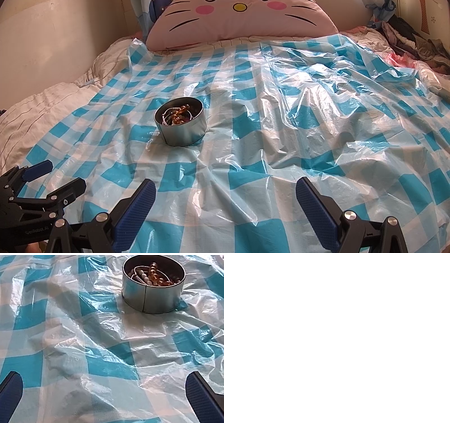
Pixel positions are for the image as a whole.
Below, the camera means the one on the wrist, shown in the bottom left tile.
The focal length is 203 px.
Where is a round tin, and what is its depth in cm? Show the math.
Location: (152, 297)
Endpoints: (122, 282), (183, 284)
Size in pixels = sqrt((183 - 122)^2 + (284 - 282)^2) = 61 px
Real size: about 9.0 cm
Depth = focal length * real size / size in pixels = 203 * 9.0 / 61 = 30.0 cm
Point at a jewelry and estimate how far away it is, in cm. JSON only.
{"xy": [154, 274], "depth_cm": 29.1}
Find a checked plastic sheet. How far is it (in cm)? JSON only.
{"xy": [71, 333], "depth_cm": 26.2}
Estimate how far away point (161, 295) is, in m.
0.275
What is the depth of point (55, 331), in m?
0.264
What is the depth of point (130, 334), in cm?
25.6
